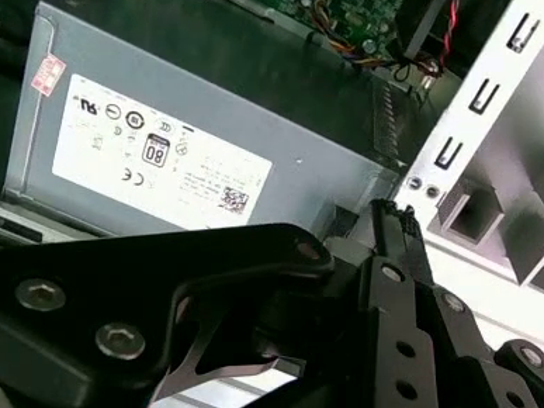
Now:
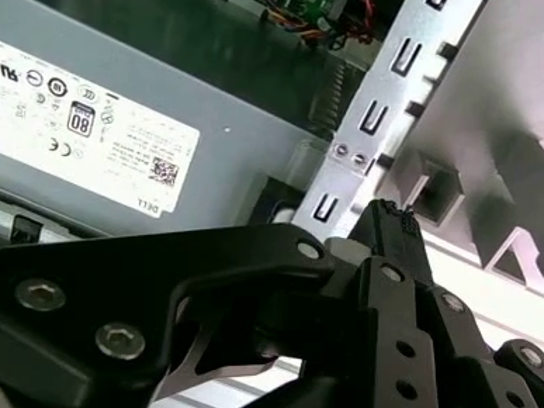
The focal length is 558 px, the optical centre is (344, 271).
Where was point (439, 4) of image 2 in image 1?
[518, 47]
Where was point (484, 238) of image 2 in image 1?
[519, 254]
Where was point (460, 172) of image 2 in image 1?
[496, 189]
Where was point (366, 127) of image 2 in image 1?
[440, 162]
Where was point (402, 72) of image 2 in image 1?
[479, 110]
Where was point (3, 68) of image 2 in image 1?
[83, 102]
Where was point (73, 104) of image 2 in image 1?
[149, 136]
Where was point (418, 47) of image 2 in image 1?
[496, 87]
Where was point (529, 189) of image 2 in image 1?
out of view
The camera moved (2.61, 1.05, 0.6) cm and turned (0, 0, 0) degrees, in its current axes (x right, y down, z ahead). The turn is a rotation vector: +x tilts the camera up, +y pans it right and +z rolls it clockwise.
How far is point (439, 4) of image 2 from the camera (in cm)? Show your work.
In image 1: (518, 47)
Lens distortion: small
Without the rotation = (518, 47) rotated by (0, 0, 0) degrees = (518, 47)
Parallax in x = 518 - 439 = 79 px
Pixels from centre = 518 - 344 = 174 px
Depth = (focal length * move right - pixels from centre * move ahead) / parallax = (558 * 2.61 - 174 * 0.6) / 79 = (1456.38 - 104.4) / 79 = 1351.98 / 79 = 17.1 cm
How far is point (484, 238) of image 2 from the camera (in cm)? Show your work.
In image 1: (519, 254)
Lens distortion: small
Without the rotation = (519, 254) rotated by (0, 0, 0) degrees = (519, 254)
Parallax in x = 519 - 484 = 35 px
Pixels from centre = 519 - 344 = 175 px
Depth = (focal length * move right - pixels from centre * move ahead) / parallax = (558 * 2.61 - 175 * 0.6) / 35 = (1456.38 - 105) / 35 = 1351.38 / 35 = 38.6 cm
